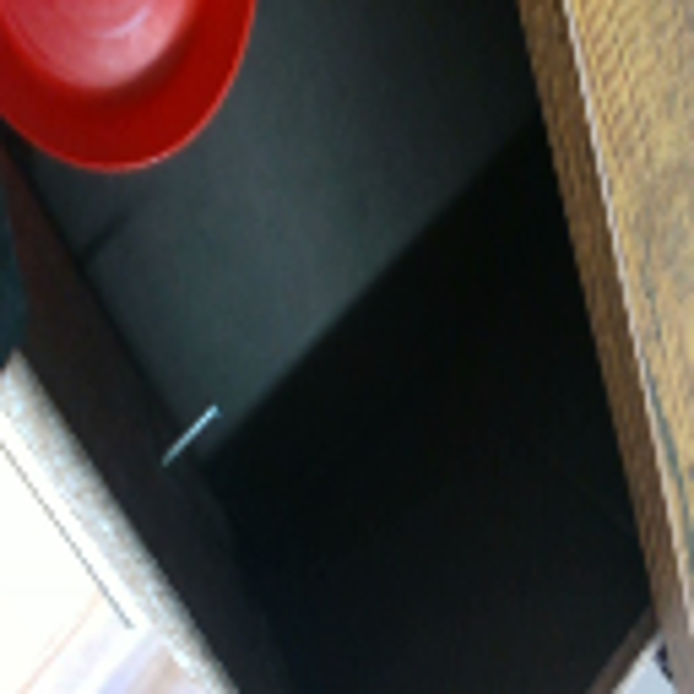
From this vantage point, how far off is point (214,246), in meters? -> 0.342 m.
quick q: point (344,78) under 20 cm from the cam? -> No.
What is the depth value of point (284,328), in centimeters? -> 36.9 cm.
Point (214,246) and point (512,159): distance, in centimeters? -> 19.3 cm.
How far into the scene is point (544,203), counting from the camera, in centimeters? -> 42.9 cm.
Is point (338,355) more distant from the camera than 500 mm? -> No.
